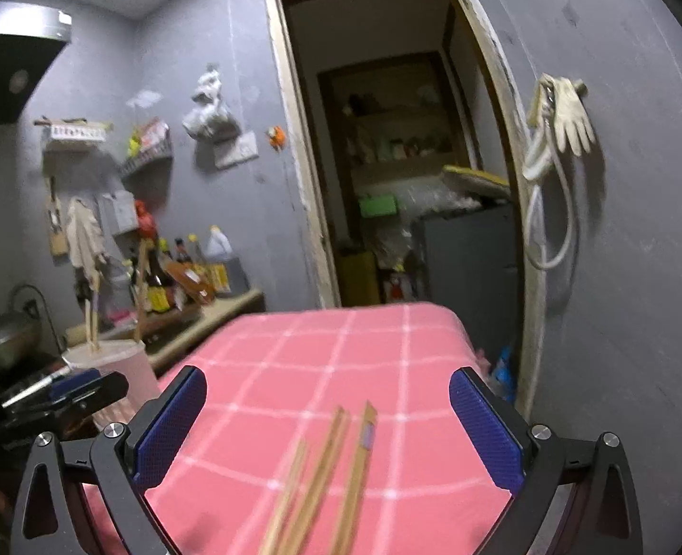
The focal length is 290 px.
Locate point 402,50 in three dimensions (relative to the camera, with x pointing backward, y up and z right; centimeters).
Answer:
(-169.2, 170.6, 48.8)

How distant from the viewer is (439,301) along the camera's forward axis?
125.4 centimetres

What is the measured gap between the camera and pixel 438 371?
0.35 metres

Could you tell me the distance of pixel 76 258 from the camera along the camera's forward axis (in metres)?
0.69

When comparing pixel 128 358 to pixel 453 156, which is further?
pixel 453 156

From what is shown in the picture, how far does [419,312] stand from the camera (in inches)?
21.52

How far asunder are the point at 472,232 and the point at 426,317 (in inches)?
32.43

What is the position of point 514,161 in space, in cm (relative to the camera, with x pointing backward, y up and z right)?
(-77.8, 37.7, 56.8)

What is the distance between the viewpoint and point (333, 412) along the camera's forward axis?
12.31 inches

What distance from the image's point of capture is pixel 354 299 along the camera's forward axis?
6.524 ft

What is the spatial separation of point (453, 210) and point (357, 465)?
4.059ft

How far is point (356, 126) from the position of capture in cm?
200.9

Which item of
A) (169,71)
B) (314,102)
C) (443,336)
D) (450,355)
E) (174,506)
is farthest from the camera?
(314,102)

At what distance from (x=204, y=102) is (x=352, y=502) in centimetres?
112.8

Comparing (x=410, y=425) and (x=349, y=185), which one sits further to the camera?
(x=349, y=185)

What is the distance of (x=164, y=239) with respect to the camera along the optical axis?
3.423 ft

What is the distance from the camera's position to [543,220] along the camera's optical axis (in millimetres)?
743

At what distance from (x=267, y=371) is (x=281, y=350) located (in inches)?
2.33

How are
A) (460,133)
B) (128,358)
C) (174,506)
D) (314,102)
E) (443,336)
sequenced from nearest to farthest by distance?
(174,506), (128,358), (443,336), (460,133), (314,102)

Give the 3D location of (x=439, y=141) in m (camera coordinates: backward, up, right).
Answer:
(-1.910, 0.993, 0.735)

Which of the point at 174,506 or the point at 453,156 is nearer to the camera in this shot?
the point at 174,506

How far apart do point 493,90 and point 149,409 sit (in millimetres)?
1122

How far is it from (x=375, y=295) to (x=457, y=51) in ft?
5.82
